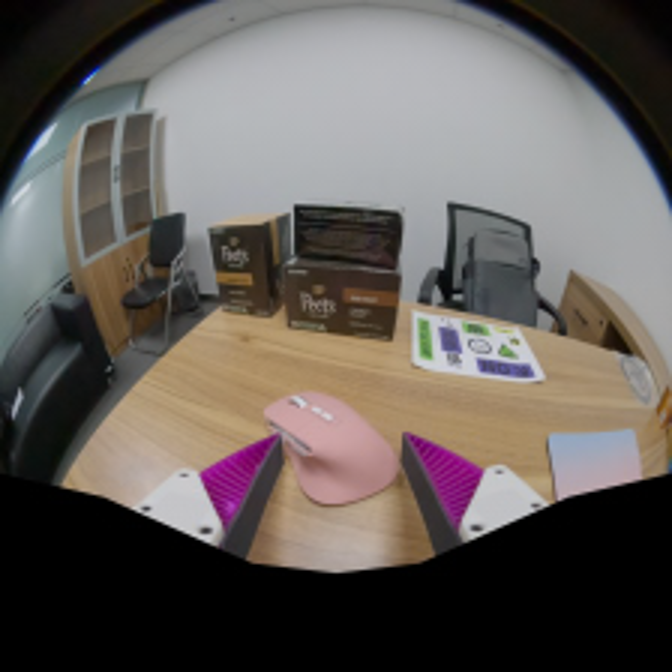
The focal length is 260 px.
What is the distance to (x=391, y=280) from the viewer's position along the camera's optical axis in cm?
30.5

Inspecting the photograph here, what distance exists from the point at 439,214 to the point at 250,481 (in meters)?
1.556

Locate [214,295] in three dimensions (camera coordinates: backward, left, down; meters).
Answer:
(-2.067, 1.046, -0.342)

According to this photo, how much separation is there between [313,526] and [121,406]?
26.7 cm

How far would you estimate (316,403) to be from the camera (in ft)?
0.711

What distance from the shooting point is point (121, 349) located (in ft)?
4.888

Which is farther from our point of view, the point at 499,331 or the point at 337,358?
the point at 499,331

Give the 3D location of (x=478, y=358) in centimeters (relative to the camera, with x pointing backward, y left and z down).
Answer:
(-32.0, -19.3, 3.1)

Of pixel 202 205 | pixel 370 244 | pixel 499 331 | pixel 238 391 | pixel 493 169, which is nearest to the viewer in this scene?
pixel 238 391

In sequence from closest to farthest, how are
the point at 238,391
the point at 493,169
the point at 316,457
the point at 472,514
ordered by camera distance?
the point at 472,514, the point at 316,457, the point at 238,391, the point at 493,169

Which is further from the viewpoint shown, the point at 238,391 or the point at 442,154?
the point at 442,154

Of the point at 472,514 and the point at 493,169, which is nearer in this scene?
the point at 472,514

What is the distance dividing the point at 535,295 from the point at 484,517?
108.3 centimetres

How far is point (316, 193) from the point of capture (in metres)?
1.428

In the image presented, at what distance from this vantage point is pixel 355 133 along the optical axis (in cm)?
116.1

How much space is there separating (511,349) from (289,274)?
1.116 feet

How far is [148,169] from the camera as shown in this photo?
132.2 centimetres

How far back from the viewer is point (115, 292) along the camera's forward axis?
137.2 centimetres

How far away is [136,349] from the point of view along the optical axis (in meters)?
1.531

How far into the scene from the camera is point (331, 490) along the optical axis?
0.176 metres

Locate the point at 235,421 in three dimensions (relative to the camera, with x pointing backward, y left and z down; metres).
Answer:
(-0.238, 0.101, 0.086)

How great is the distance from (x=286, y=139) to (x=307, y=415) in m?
1.677

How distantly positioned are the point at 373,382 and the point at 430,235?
137.1 centimetres
